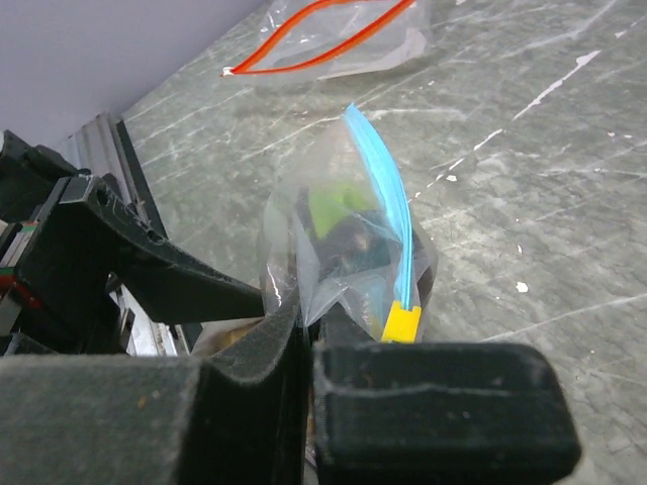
Tell me the distance between the camera and pixel (x=423, y=453). In millimetres, please. Tell me briefly.
Answer:
It's 29 millimetres away.
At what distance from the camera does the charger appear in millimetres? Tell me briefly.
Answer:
I don't see any charger in this image.
Depth estimate for pixel (x=420, y=426), please. In millimetres, please. Tell me briefly.
Answer:
Estimated at 30 millimetres.
From where the camera stands, is the yellow slider or pixel (x=109, y=72) closer? Tell me briefly.
Answer:
The yellow slider is the nearer one.
